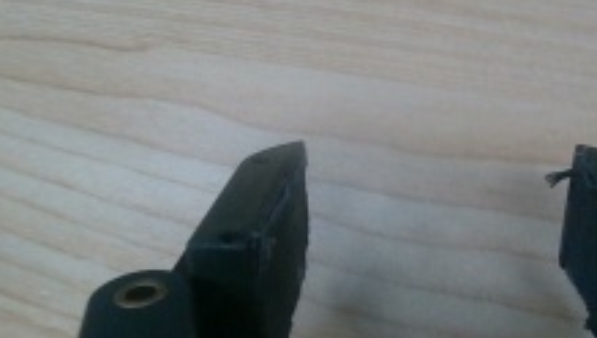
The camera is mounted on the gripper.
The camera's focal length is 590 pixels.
Tell me the distance from the camera to pixel (115,235). Give it in inches. A rough figure will do.
Answer:
It's 5 in away.
Tell me the distance from the camera to pixel (470,235). Give it in inches. A rough figure will do.
Answer:
It's 5 in away.
Tell me the distance from the camera to pixel (151,260). Give it in inches. A rough figure will do.
Answer:
It's 5 in away.
Tell me the distance from the camera to pixel (9,53). Give it in inches. A rough figure will do.
Answer:
It's 7 in away.
Tell me the distance from the camera to pixel (6,66). Give it in inches. A rough figure will do.
Answer:
It's 7 in away.
Tell me the distance from the camera to pixel (584,246). Give it in inches. A rough figure will do.
Answer:
It's 3 in away.
